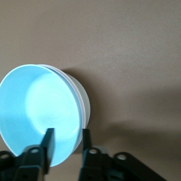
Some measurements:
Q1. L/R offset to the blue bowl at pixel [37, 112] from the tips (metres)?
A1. 0.05 metres to the left.

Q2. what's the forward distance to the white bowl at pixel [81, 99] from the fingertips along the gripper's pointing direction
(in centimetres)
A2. 3 centimetres.

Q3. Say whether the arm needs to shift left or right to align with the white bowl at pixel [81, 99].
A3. Right.

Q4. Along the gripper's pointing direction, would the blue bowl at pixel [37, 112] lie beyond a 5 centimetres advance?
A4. Yes.

